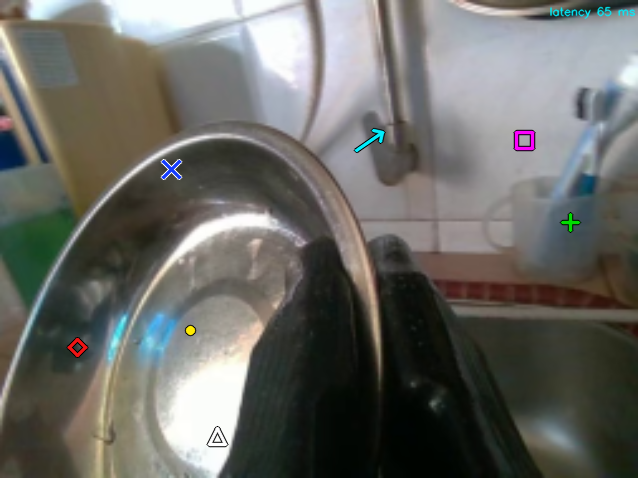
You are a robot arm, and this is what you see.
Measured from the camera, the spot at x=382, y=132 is 34.5 cm away.
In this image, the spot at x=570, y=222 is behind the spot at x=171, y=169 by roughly 16.4 cm.
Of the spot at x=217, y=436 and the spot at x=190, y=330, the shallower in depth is the spot at x=217, y=436.
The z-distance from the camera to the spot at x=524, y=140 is 36.4 cm.
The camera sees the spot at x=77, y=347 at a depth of 17.5 cm.
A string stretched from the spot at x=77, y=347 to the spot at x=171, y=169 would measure 9.2 cm.
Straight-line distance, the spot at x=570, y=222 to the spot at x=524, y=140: 9.1 cm.
